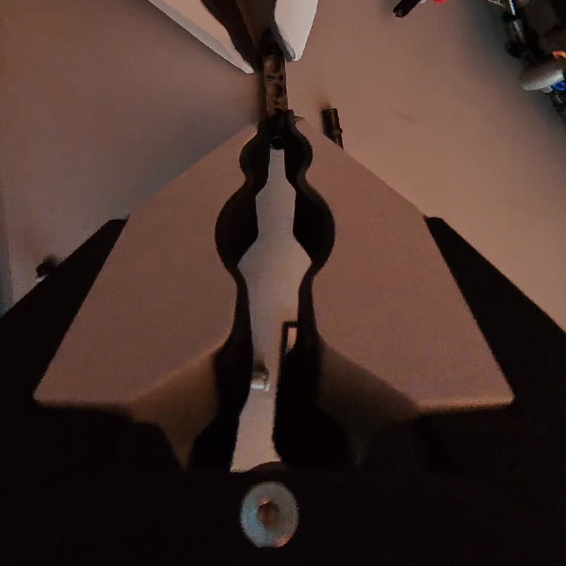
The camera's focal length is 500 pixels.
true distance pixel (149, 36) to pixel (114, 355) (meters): 0.116
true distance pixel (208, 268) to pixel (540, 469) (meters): 0.052
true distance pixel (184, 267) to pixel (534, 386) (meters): 0.054
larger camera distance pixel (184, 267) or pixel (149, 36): pixel (149, 36)
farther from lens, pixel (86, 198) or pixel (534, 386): pixel (86, 198)
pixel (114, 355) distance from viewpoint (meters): 0.073
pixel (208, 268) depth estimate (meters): 0.085
